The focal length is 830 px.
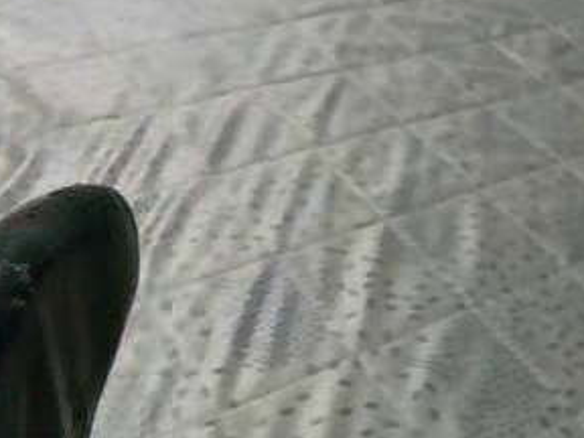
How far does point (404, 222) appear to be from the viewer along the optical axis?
2.044ft

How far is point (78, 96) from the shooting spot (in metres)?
0.693

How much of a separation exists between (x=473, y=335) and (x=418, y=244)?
0.087 m

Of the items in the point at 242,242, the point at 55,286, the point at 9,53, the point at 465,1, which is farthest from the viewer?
the point at 465,1

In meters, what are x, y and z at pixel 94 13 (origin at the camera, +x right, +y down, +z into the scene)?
(-0.188, -0.197, 0.794)

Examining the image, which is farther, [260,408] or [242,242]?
[242,242]

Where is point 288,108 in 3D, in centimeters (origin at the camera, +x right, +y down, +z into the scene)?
(-0.2, -9.6, 71.2)

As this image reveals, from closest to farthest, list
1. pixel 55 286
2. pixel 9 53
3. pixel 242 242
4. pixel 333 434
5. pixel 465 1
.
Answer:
pixel 55 286 < pixel 333 434 < pixel 242 242 < pixel 9 53 < pixel 465 1

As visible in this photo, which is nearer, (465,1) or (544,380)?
(544,380)

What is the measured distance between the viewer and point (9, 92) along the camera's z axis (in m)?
0.689

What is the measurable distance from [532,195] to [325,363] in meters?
0.252

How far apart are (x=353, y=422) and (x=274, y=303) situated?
100mm

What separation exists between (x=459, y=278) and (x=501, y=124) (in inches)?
8.07

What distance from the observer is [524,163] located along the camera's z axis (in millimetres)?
694

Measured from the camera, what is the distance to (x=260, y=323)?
538 millimetres

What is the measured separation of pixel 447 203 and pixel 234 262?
18.1 centimetres

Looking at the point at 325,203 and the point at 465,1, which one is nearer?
the point at 325,203

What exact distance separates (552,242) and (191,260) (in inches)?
10.78

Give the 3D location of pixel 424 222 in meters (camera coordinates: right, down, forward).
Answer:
(0.102, 0.002, 0.625)

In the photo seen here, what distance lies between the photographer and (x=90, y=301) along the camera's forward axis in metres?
0.089

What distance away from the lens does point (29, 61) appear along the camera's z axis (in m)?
0.723

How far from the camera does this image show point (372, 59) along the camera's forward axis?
30.95 inches

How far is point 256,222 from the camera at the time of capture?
0.605 meters
